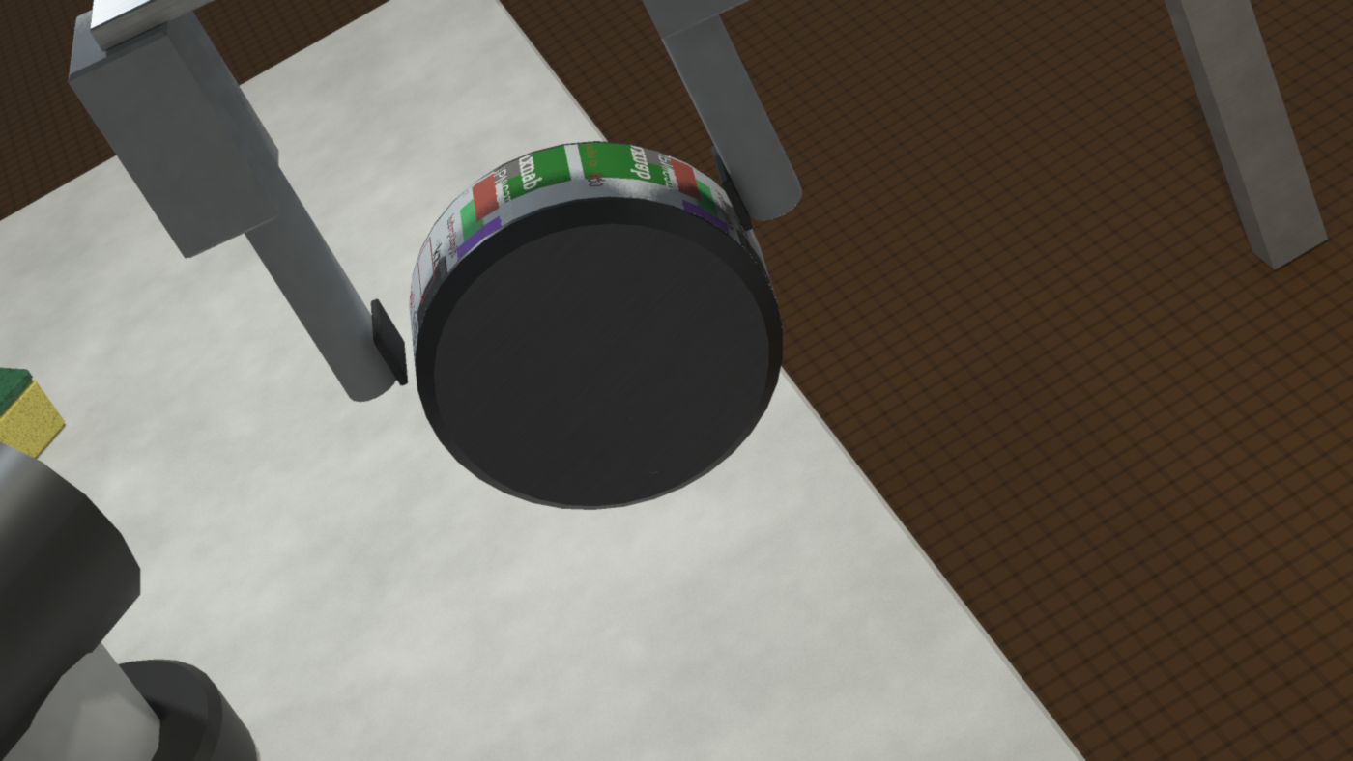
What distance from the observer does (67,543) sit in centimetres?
92.7

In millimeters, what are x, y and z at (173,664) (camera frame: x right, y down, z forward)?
(-195, 111, 1015)

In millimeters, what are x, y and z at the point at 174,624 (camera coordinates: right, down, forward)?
(-211, 103, 1099)

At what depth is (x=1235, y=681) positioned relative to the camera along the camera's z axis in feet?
7.035

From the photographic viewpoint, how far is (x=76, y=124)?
3925 mm

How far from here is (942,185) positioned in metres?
2.866

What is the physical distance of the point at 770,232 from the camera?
2.934 m

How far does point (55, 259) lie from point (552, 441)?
860 mm

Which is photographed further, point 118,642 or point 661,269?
point 118,642

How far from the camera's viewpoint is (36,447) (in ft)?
4.100

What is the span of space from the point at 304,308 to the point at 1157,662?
1699 millimetres

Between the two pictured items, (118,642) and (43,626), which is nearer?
(43,626)

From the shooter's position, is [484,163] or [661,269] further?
[484,163]

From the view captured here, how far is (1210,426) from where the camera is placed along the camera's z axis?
2.393 m

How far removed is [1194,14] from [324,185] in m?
1.221

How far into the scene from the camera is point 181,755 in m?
0.969

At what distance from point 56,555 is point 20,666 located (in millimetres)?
41
